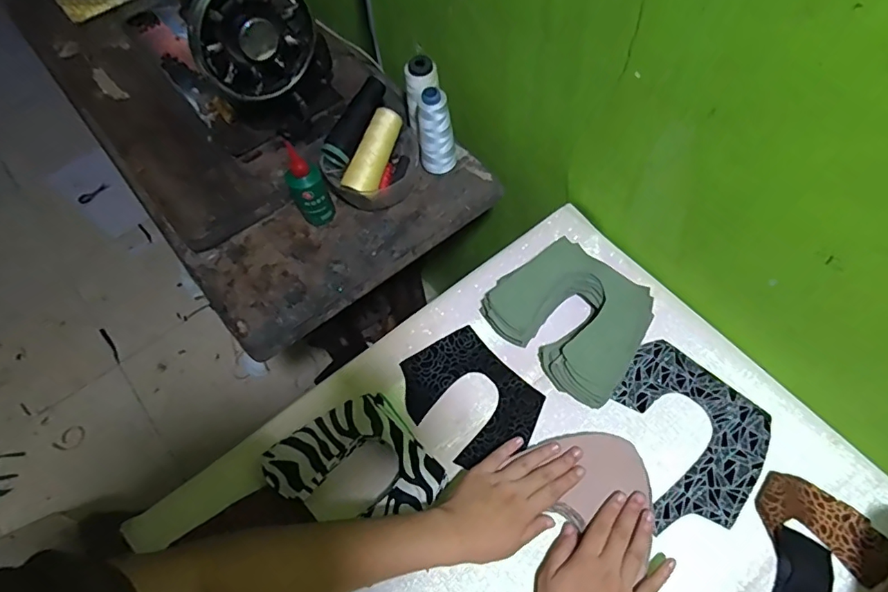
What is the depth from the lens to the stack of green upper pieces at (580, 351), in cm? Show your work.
Opposite edges: (499, 279), (632, 363)
Physical size across the view ≈ 17.5 cm
Size in the image = √((632 − 499)² + (363 − 279)²) = 157 px
Focal length ≈ 510 px
Depth = focal length × physical size / size in the image = 510 × 17.5 / 157 = 56.8 cm
